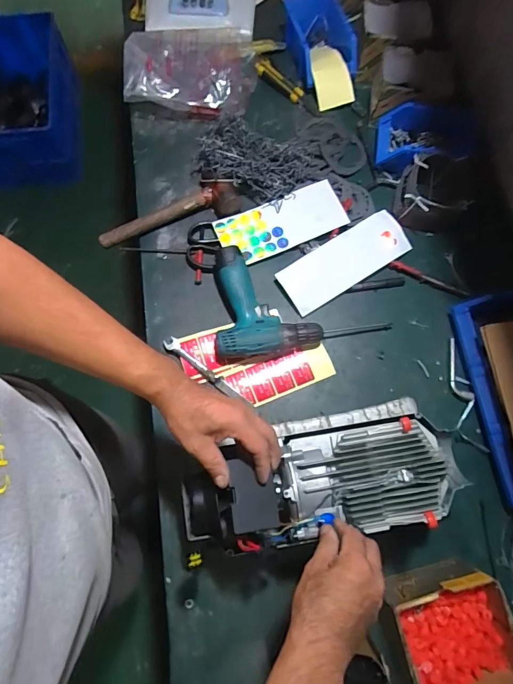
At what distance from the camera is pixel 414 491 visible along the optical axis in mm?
484

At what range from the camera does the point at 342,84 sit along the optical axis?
822 mm

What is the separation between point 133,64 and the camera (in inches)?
30.30

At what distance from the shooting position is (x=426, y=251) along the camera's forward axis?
774mm

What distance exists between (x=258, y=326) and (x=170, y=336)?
0.523 feet

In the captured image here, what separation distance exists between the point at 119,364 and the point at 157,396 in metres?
0.056

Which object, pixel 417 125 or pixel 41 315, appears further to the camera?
pixel 417 125

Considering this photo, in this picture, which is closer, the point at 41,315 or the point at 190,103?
the point at 41,315

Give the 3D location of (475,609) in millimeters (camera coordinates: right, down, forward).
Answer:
(310, 378, 554)

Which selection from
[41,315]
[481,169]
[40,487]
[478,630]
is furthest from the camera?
[481,169]

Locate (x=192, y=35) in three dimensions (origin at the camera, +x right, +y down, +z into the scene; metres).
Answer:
(-0.133, -0.636, 0.815)

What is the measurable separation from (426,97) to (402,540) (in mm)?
802

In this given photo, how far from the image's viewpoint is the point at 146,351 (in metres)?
0.431

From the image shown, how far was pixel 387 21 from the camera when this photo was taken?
0.834 m

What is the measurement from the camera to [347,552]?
393mm

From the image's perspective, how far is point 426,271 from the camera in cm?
77.2

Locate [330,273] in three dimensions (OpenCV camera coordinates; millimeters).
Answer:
(139, -128, 737)

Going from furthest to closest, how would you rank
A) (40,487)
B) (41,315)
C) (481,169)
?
1. (481,169)
2. (41,315)
3. (40,487)

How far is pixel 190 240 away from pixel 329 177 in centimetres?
30.9

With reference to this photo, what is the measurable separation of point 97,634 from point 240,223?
1296 mm

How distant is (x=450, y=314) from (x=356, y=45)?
61.0 cm

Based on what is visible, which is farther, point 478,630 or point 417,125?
point 417,125

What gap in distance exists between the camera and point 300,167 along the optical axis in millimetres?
776
